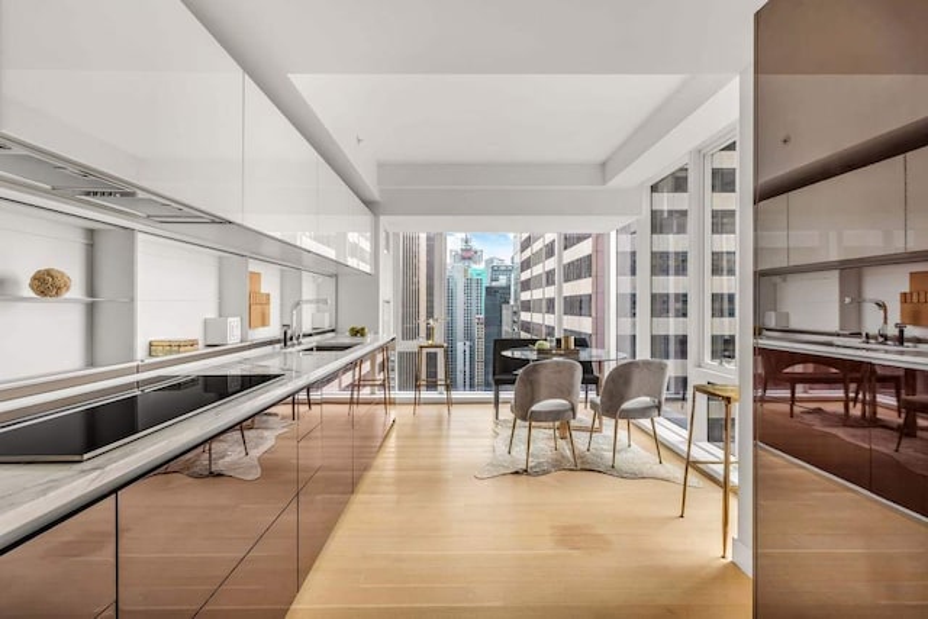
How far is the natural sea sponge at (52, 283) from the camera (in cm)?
189.5
